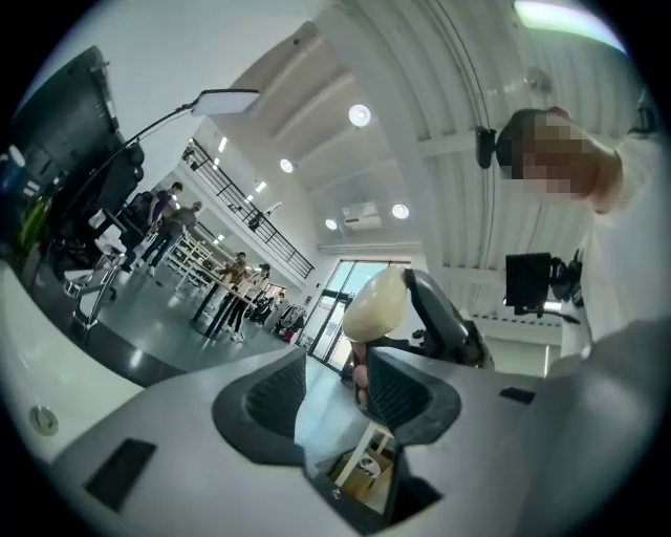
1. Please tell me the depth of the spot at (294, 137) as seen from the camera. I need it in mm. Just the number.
4523
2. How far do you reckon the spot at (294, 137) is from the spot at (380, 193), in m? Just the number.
3.634
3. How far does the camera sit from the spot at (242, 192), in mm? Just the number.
4837
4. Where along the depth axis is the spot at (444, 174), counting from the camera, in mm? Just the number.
1310
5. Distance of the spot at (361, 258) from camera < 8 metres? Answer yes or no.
Yes.
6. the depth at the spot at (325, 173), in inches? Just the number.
205.1
